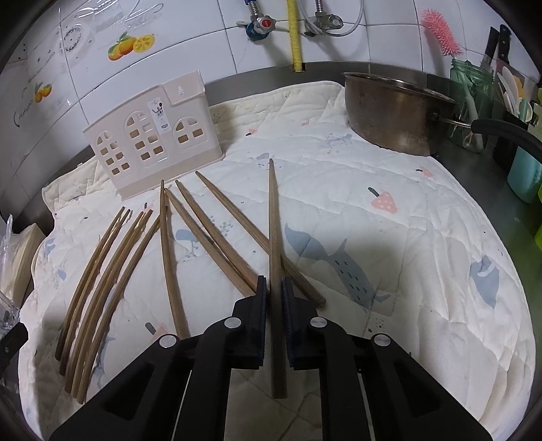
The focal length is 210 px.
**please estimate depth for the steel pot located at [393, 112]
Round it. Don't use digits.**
nineteen centimetres

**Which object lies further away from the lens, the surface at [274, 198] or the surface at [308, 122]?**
the surface at [308, 122]

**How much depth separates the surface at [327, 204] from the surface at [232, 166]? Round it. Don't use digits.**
nine centimetres

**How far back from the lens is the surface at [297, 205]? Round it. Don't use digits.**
nineteen centimetres

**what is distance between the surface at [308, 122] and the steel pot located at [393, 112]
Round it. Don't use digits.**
eighteen centimetres

